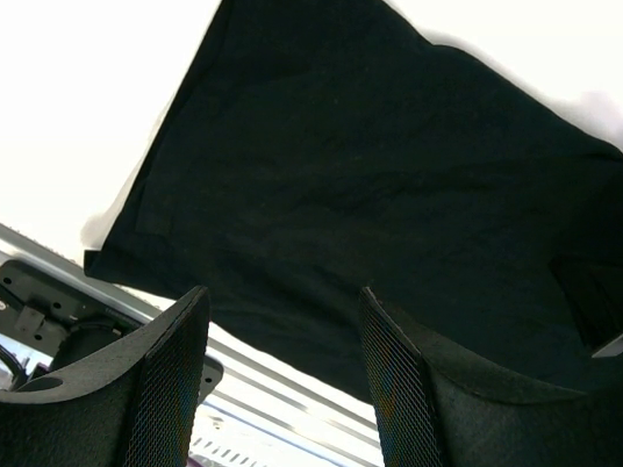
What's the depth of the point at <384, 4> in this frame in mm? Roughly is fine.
about 269 mm
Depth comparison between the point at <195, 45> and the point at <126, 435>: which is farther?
the point at <195, 45>
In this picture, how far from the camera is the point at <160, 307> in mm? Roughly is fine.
about 370 mm
